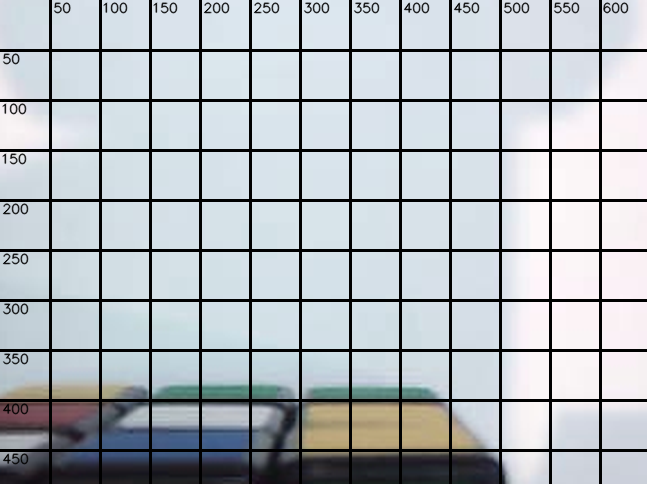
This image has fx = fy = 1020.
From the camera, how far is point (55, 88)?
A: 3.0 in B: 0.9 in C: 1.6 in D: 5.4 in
D: 5.4 in
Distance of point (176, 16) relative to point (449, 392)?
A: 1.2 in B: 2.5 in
B: 2.5 in
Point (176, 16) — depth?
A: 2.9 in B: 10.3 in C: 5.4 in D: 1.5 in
C: 5.4 in
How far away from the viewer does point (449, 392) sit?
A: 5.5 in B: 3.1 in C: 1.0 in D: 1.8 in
A: 5.5 in
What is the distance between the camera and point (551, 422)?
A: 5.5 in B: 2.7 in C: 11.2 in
A: 5.5 in
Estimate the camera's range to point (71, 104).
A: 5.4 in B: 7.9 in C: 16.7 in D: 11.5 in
A: 5.4 in
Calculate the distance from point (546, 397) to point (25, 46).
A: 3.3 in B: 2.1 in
A: 3.3 in
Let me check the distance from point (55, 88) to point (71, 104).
0.1 in
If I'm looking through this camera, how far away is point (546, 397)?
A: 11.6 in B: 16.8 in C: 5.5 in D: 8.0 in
C: 5.5 in
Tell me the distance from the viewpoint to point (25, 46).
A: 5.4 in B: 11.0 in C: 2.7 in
A: 5.4 in
